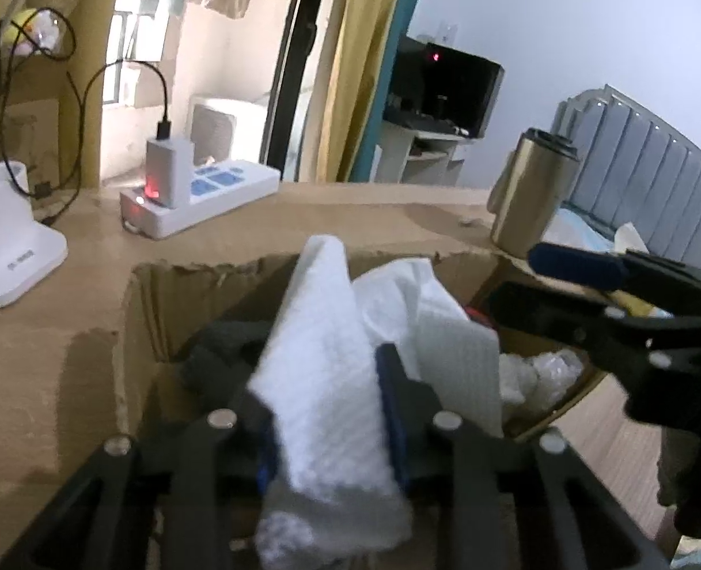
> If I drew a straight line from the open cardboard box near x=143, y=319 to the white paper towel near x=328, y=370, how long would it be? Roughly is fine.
11 centimeters
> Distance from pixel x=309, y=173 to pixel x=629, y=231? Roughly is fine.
92 centimeters
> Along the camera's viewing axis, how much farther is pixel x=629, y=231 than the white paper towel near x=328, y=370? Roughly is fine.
29 centimeters
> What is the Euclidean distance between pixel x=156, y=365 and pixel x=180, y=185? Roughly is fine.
17 centimeters
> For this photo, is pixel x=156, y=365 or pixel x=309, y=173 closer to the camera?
pixel x=156, y=365
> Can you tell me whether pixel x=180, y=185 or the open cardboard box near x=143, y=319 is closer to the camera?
the open cardboard box near x=143, y=319
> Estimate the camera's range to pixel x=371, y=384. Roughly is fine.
9 centimeters
